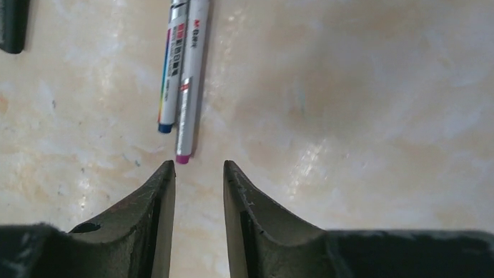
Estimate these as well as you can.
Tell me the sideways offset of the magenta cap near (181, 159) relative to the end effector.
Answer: left: 0.5 inches
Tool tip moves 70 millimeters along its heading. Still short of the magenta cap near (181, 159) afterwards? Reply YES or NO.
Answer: NO
